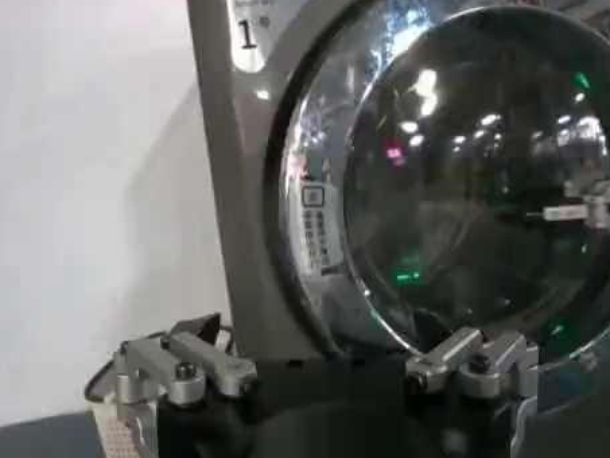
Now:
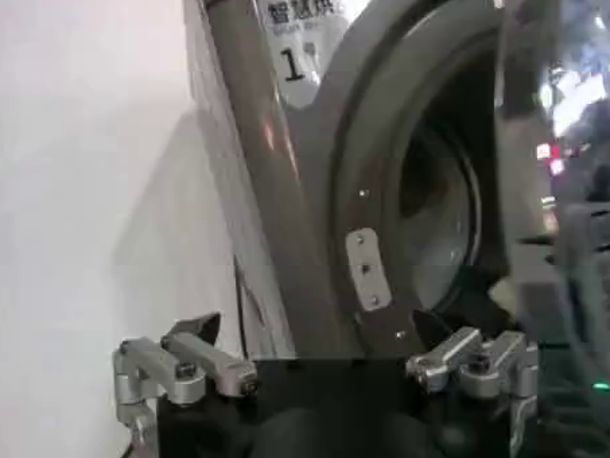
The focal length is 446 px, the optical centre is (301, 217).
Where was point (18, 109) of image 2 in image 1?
[57, 44]
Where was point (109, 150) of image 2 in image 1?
[133, 91]
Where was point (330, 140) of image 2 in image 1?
[273, 105]
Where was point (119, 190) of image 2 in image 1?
[138, 129]
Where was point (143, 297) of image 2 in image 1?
[148, 228]
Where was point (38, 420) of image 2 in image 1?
[48, 321]
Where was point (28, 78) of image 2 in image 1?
[69, 16]
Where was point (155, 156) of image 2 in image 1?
[174, 102]
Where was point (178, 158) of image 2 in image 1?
[194, 106]
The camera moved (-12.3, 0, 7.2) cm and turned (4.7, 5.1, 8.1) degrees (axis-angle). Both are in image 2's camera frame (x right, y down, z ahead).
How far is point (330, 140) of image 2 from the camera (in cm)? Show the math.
Same point in image 1: (273, 105)
Lens distortion: small
Without the rotation = (273, 105) rotated by (-4.7, -5.1, -8.1) degrees = (221, 150)
Parallax in x = 221 - 330 = -109 px
Pixels from centre = 221 - 301 = -80 px
Depth = (focal length * move right - pixels from centre * move ahead) / parallax = (446 * (-12.3) - (-80) * 7.2) / (-109) = (-5485.8 - (-576)) / (-109) = -4909.8 / (-109) = 45.0 cm
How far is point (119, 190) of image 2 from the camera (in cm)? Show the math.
Same point in image 1: (138, 129)
Lens distortion: small
Without the rotation = (138, 129) rotated by (-4.7, -5.1, -8.1) degrees = (85, 191)
Parallax in x = 85 - 119 = -34 px
Pixels from centre = 85 - 301 = -216 px
Depth = (focal length * move right - pixels from centre * move ahead) / parallax = (446 * (-12.3) - (-216) * 7.2) / (-34) = (-5485.8 - (-1555.2)) / (-34) = -3930.6 / (-34) = 115.6 cm
